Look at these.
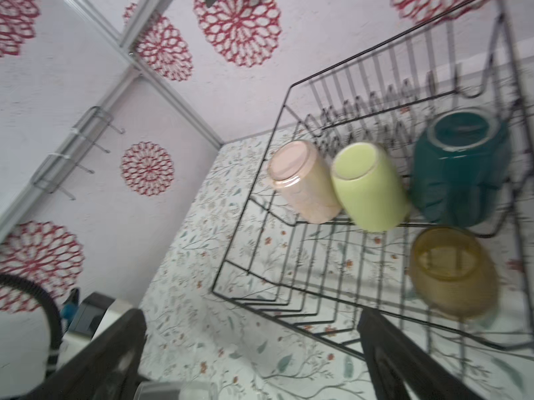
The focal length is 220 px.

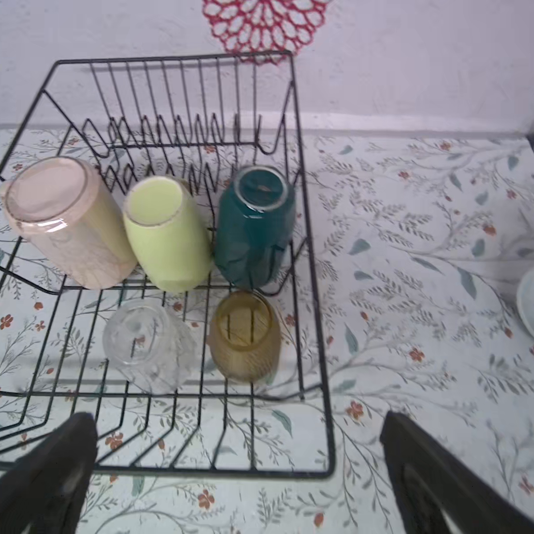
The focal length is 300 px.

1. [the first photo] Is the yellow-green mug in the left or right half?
right
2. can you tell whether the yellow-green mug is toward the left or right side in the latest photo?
left
